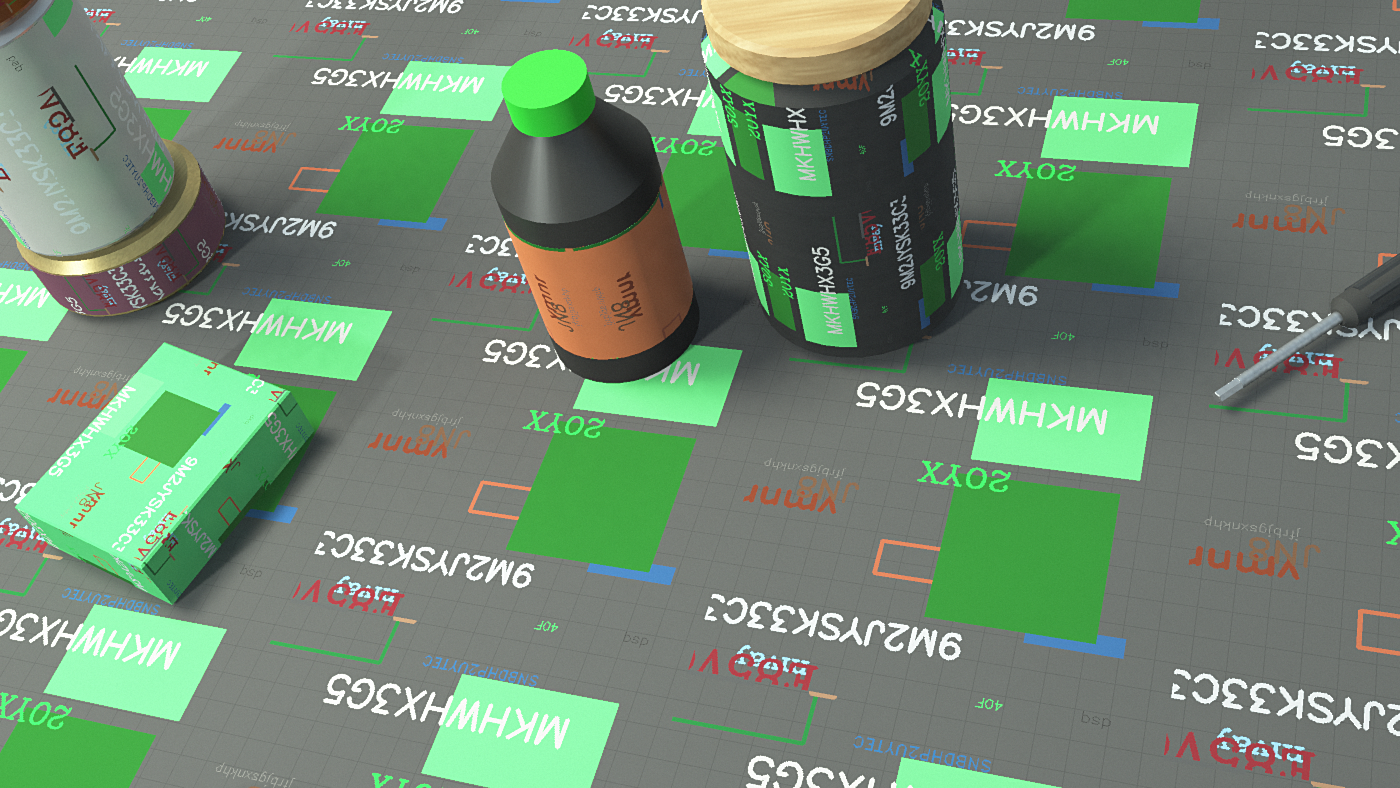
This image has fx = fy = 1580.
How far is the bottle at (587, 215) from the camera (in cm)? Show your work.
True size ≈ 5.8 cm
Edges: (512, 241), (666, 190)
Size in pixels = √((666 − 512)² + (241 − 190)²) = 162 px
Depth = focal length × true size ÷ size in pixels = 1580 × 5.8 ÷ 162 = 56.6 cm
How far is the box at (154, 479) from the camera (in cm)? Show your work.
True size ≈ 9.1 cm
Edges: (88, 562), (242, 373)
Size in pixels = √((242 − 88)² + (562 − 373)²) = 244 px
Depth = focal length × true size ÷ size in pixels = 1580 × 9.1 ÷ 244 = 58.9 cm
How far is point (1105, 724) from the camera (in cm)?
49.6
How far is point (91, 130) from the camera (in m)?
0.635
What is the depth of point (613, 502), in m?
0.585
